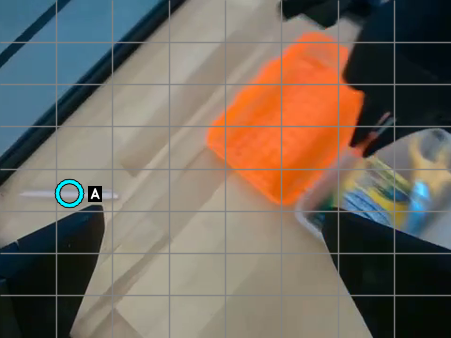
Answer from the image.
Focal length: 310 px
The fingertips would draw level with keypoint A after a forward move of 28.1 cm.
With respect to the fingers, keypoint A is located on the left.
